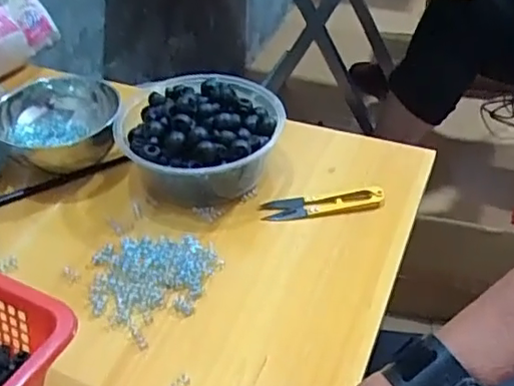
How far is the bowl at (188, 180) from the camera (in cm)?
53.5
